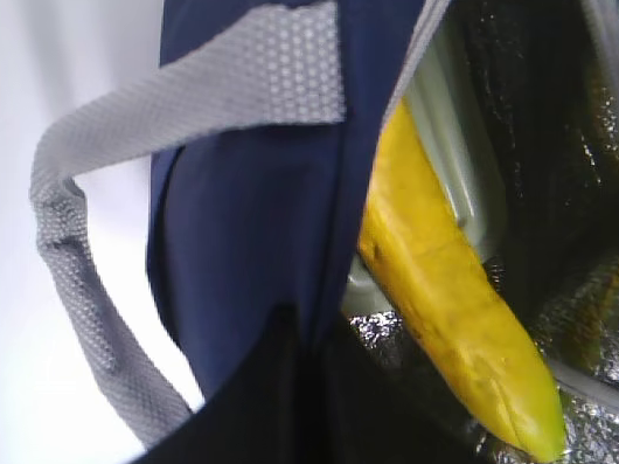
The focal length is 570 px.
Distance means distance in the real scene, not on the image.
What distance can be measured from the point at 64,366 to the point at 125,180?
0.338ft

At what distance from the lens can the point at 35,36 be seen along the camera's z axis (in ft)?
0.91

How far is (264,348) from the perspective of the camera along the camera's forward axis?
0.10m

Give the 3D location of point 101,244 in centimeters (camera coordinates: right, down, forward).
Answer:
(-10.8, 0.7, 29.7)

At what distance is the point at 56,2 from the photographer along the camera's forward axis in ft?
0.91

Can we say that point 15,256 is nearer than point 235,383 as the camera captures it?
No

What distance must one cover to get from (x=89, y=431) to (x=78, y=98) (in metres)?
0.18

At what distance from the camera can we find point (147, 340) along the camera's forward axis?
30.9 centimetres

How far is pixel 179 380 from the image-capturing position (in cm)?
31.7

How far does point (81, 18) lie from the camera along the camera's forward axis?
0.28m

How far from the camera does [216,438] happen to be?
0.229ft

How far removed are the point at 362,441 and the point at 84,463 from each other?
291 mm

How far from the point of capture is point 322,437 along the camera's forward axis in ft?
0.31

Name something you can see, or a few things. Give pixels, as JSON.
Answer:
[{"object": "green-lidded lunch box", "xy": [454, 140]}]

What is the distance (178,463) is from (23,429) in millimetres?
287

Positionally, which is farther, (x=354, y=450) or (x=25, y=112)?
(x=25, y=112)

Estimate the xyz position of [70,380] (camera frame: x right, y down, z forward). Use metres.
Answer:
(-0.126, 0.078, 0.305)

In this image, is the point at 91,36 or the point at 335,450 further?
the point at 91,36
